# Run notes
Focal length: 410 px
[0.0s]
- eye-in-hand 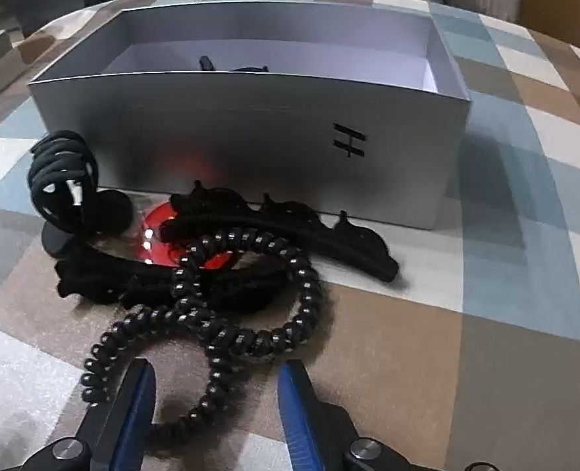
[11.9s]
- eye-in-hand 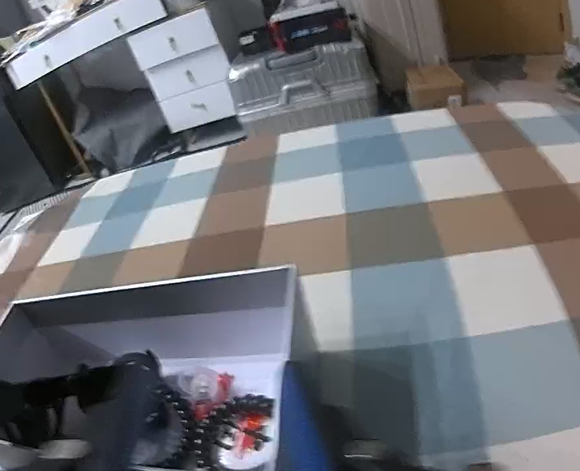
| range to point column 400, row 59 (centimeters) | 135.1 |
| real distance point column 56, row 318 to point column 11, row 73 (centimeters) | 180.7 |
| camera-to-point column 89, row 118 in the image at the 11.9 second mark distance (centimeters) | 173.2 |
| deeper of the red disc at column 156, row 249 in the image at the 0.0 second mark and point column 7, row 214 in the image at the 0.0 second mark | point column 7, row 214 in the image at the 0.0 second mark |
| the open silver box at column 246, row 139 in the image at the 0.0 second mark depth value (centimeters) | 14.8 |
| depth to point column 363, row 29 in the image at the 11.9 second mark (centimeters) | 130.3 |
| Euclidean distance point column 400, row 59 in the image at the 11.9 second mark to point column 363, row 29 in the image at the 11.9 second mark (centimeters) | 16.9 |
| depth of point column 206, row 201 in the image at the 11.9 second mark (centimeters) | 37.8 |
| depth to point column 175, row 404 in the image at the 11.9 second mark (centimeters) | 18.4 |
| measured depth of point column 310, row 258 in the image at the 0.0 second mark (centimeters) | 16.0 |
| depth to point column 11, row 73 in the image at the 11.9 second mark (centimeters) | 141.0 |
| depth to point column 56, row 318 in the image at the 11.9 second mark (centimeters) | 21.3 |
